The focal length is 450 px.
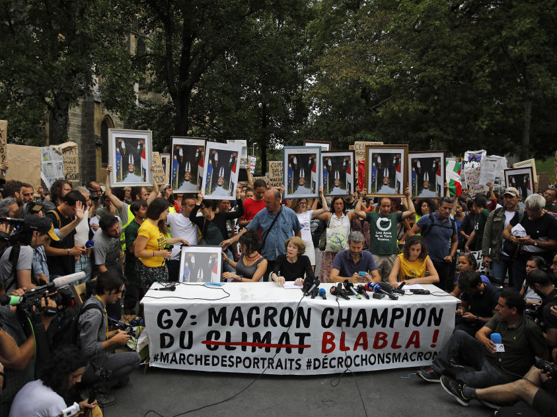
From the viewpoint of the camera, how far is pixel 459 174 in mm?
12119

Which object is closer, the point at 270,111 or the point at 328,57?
the point at 328,57

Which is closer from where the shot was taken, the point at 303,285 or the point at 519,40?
the point at 303,285

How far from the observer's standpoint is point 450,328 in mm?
5464

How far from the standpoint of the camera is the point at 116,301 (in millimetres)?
4816

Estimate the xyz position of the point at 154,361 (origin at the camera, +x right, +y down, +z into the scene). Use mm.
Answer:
(-1424, 1760, 5169)

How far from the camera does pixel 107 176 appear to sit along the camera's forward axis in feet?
23.7

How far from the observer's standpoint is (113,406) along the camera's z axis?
4.43 metres

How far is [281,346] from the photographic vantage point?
5173 mm

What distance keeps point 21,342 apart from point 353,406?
10.2ft

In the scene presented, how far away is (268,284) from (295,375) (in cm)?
118

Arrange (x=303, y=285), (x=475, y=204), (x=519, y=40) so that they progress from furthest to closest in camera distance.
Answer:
(x=519, y=40), (x=475, y=204), (x=303, y=285)

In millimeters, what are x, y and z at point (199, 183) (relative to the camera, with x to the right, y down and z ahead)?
(-1261, -404, 7180)

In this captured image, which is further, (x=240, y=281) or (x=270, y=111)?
(x=270, y=111)

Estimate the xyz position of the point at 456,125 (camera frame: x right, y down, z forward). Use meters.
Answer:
(8.01, -3.73, 20.49)

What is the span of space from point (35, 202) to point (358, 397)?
178 inches

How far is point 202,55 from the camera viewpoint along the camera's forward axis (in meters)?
21.6

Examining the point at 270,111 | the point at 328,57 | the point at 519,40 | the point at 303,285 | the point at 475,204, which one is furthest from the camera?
the point at 270,111

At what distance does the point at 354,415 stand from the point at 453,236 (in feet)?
14.2

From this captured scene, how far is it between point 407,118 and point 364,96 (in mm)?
3866

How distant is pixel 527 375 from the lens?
4533mm

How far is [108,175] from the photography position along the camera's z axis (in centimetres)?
720

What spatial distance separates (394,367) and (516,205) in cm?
395
